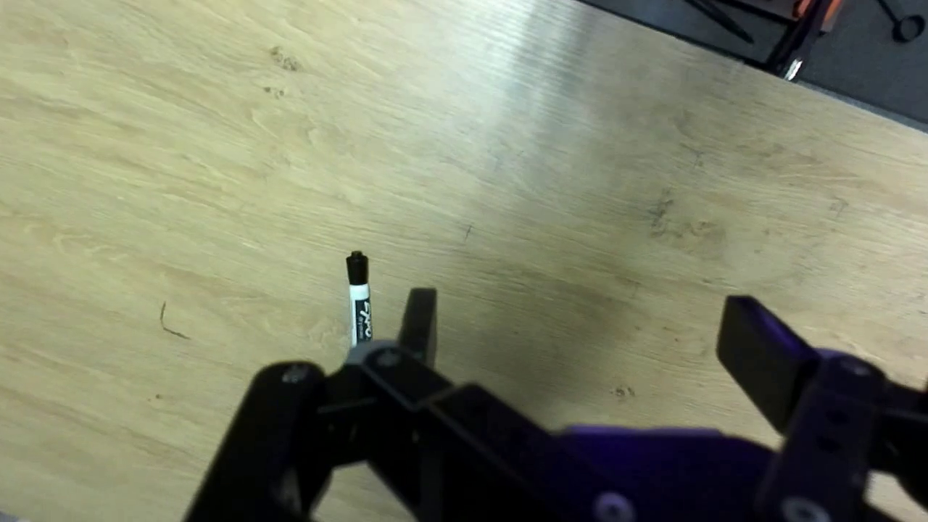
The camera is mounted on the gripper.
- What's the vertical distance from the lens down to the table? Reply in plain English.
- It's 45.1 centimetres up.
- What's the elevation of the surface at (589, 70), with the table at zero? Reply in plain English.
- It's 0.0 centimetres up.
